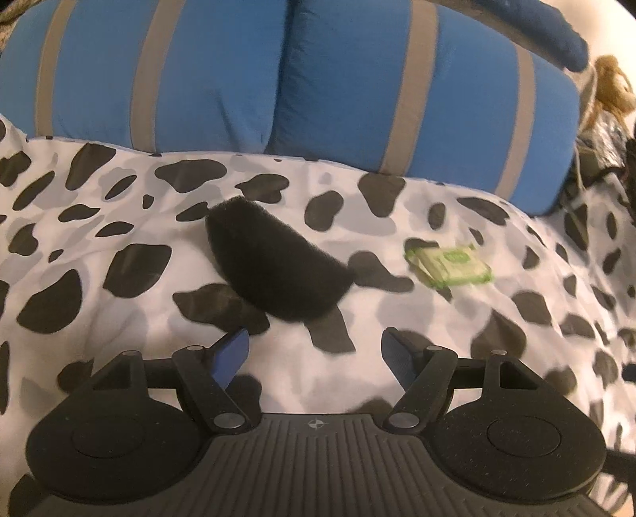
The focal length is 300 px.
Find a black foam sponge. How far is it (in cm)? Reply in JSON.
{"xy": [278, 262], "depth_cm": 21.1}
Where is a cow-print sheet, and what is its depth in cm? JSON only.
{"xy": [119, 191], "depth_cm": 33.3}
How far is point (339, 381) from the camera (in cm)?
21.6
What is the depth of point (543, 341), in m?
0.252
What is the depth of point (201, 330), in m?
0.221
